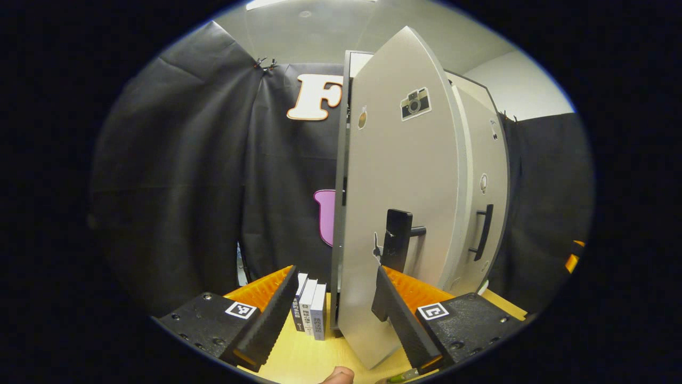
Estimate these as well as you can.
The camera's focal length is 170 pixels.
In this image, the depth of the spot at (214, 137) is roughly 404 millimeters.
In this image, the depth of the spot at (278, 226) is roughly 678 millimeters.
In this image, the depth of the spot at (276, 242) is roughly 683 millimeters.
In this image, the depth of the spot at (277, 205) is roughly 668 millimeters.
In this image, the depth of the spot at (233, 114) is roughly 467 millimeters.
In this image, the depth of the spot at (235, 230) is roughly 558 millimeters.
